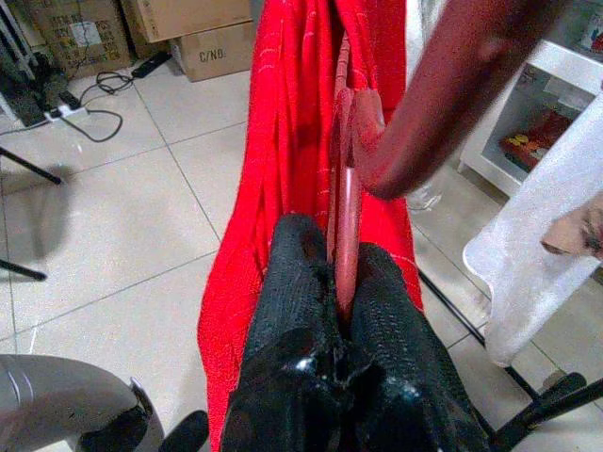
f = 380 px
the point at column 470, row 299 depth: 96 cm
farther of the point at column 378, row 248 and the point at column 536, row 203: the point at column 536, row 203
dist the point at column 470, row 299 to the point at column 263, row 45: 96 cm
